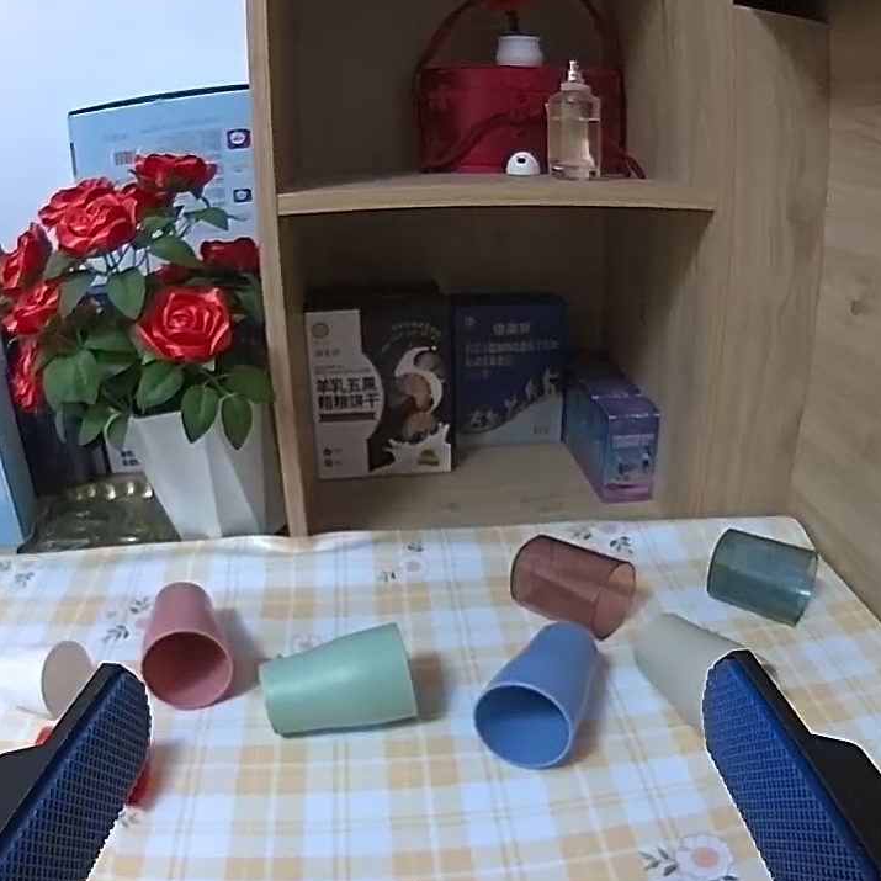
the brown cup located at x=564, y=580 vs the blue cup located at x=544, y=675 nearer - the blue cup
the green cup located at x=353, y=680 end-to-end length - 10.5 cm
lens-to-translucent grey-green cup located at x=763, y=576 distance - 62.7 cm
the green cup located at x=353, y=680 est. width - 6.4 cm
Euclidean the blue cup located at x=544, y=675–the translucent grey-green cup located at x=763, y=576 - 26.5 cm
